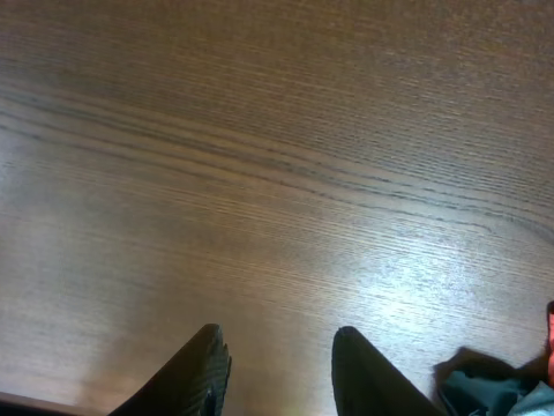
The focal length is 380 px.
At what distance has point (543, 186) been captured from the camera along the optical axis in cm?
23.3

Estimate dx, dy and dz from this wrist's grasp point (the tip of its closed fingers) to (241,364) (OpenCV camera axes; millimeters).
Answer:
(-31, 105, 239)

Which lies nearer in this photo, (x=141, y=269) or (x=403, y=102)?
(x=403, y=102)

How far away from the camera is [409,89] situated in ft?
0.699

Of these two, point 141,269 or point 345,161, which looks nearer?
point 345,161

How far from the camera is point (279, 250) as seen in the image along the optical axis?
0.272 m

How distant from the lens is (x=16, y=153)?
0.838 ft

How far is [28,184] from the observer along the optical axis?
266 mm

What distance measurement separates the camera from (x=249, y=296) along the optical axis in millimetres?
296

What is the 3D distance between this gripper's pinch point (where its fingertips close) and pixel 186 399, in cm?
3.7

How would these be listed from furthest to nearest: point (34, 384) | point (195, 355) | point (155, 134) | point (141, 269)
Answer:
point (34, 384)
point (141, 269)
point (155, 134)
point (195, 355)

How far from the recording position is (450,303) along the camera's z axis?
11.06 inches

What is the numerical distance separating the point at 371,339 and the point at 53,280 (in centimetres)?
26.5

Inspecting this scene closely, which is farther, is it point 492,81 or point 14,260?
point 14,260

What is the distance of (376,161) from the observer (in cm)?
23.5

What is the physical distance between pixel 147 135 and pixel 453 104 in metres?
0.187

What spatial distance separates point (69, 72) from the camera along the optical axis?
0.226m

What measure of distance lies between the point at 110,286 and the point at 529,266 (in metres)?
0.316

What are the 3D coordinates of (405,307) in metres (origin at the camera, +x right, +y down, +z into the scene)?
(0.099, 0.077, 0.287)

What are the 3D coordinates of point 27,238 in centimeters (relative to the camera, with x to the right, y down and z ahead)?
(-19.4, 2.4, 28.9)

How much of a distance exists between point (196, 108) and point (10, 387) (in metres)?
0.367

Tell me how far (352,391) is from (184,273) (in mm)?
233

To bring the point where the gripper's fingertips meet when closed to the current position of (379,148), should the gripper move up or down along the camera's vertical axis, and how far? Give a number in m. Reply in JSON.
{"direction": "up", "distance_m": 0.071}

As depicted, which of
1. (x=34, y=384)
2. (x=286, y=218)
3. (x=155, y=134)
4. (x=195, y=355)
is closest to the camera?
(x=195, y=355)

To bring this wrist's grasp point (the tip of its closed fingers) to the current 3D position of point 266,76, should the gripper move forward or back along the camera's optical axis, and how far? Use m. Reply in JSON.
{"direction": "forward", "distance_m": 0.122}

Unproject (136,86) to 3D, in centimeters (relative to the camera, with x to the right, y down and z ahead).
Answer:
(-8.5, -7.4, 22.6)

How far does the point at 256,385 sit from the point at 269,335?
6.7 centimetres
